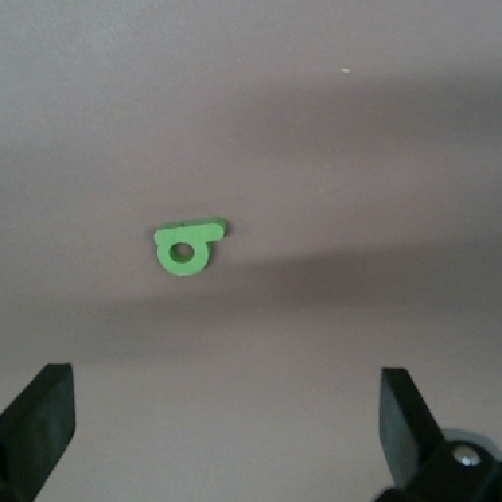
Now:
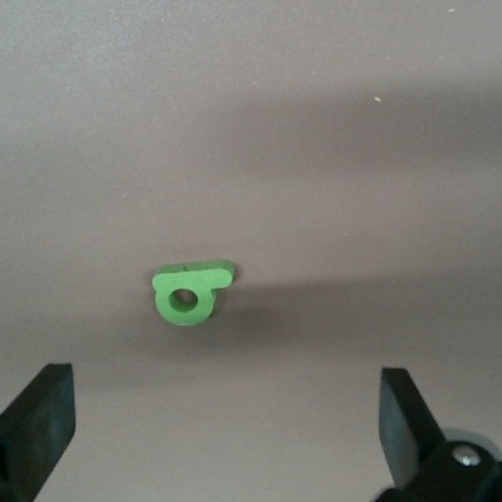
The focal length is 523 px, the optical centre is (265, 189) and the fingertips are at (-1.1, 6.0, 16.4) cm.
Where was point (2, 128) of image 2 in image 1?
[17, 106]
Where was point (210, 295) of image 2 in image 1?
[205, 247]
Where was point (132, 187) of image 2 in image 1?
[134, 155]
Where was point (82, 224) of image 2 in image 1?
[90, 188]
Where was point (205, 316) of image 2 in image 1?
[201, 266]
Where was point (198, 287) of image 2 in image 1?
[194, 240]
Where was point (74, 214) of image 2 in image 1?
[83, 180]
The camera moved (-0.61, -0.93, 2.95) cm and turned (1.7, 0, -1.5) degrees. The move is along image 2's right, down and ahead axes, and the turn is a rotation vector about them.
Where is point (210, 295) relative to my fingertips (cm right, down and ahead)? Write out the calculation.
In image 1: (205, 247)
Lens distortion: small
With the camera's turn undone = (205, 247) rotated by (-1.7, 0, 1.5) degrees = (203, 261)
Parallax in y = 261 - 295 = -34 px
Pixels from centre = 261 - 189 = 72 px
Depth = (focal length * move down - pixels from centre * move ahead) / parallax = (523 * (-0.93) - 72 * 2.95) / (-34) = (-486.39 - 212.4) / (-34) = -698.79 / (-34) = 20.6 cm
Right of the camera = (x - centre x) * depth / focal length = (210 - 265) * 20.6 / 523 = -2.2 cm
Down from the camera = (y - centre y) * depth / focal length = (295 - 189) * 20.6 / 523 = 4.2 cm
From the fingertips = (right, down, depth) - fingertips = (-2.2, 4.2, 20.6) - (-1.1, 6.0, 16.4) = (-1.1, -1.8, 4.2) cm
Between the fingers? no
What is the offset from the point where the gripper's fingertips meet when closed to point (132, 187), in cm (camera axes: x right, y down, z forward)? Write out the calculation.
In image 1: (134, 155)
Lens distortion: small
With the camera's turn undone = (134, 155) rotated by (-1.7, 0, 1.5) degrees = (135, 167)
Parallax in y = 167 - 187 = -20 px
Pixels from centre = 167 - 189 = -22 px
Depth = (focal length * move down - pixels from centre * move ahead) / parallax = (523 * (-0.93) - (-22) * 2.95) / (-20) = (-486.39 - (-64.9)) / (-20) = -421.49 / (-20) = 21.1 cm
Right of the camera = (x - centre x) * depth / focal length = (132 - 265) * 21.1 / 523 = -5.4 cm
Down from the camera = (y - centre y) * depth / focal length = (187 - 189) * 21.1 / 523 = -0.1 cm
From the fingertips = (right, down, depth) - fingertips = (-5.4, -0.1, 21.1) - (-1.1, 6.0, 16.4) = (-4.3, -6.1, 4.7) cm
Between the fingers? no
